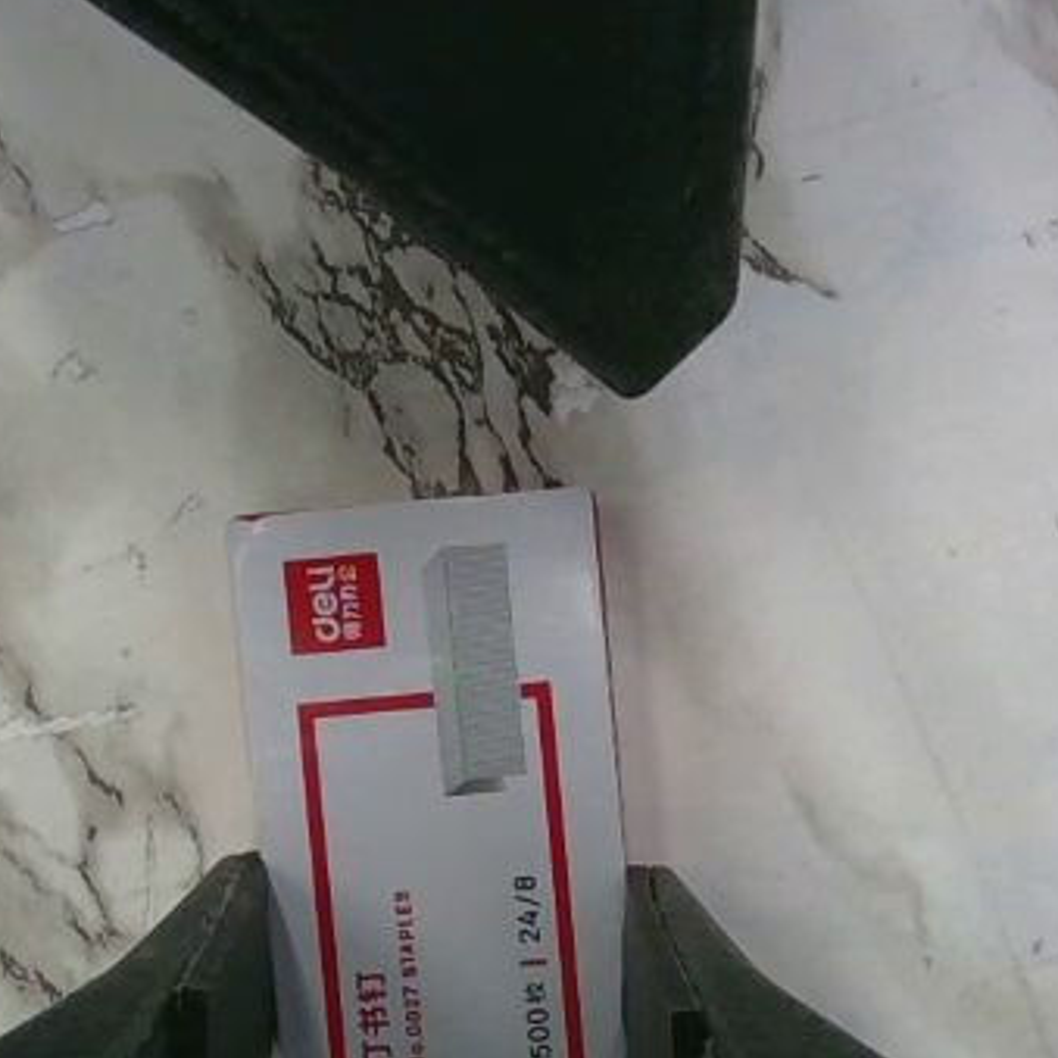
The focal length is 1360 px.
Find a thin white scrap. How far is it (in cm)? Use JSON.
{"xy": [20, 728], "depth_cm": 15.4}
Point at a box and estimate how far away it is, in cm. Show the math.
Pixel: (416, 603)
Edges: (259, 842), (620, 811)
Size in pixels = √((620 - 259)² + (842 - 811)²) = 362 px
True size ≈ 3.8 cm
Distance from the camera = focal length · true size / size in pixels = 1360 · 3.8 / 362 = 14.3 cm
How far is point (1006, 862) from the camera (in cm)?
15.4
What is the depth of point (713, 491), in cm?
15.4
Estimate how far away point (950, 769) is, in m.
0.154
